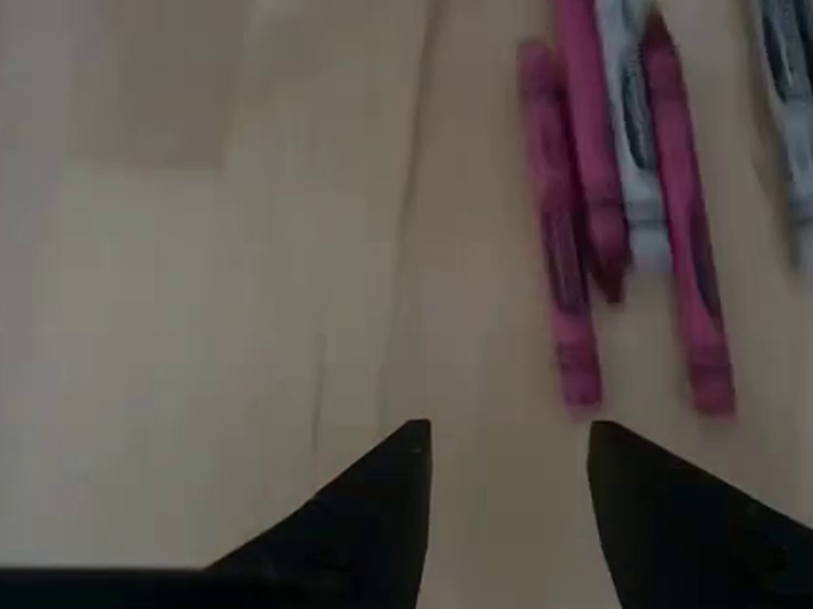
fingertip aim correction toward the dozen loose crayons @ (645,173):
3cm right; 5cm up
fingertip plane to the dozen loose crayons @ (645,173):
4cm
